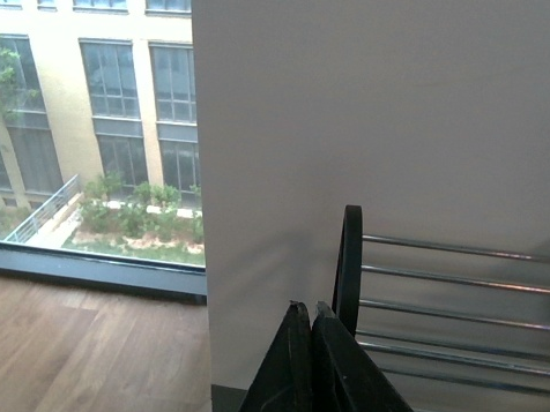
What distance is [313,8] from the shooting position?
0.46 m

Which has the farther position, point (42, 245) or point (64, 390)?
point (42, 245)

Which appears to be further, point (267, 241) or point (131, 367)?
point (131, 367)

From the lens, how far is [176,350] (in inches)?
41.25

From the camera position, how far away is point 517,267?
0.57 m

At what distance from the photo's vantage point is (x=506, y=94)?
48.0 cm

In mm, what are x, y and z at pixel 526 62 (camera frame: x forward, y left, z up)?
(461, -248, 142)

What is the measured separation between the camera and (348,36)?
1.551 feet

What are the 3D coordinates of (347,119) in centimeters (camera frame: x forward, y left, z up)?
(51.9, -8.0, 9.7)

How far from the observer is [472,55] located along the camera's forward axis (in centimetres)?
46.5

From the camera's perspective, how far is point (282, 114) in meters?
0.53

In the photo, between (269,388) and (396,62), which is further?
(396,62)

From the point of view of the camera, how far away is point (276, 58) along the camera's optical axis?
49.6 cm

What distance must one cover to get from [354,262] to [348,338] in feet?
1.21

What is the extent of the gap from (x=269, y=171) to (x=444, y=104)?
0.21 meters

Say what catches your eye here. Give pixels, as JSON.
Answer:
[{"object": "wall", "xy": [46, 97]}]

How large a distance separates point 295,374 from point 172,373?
1.00m

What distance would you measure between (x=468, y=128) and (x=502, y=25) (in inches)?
4.17
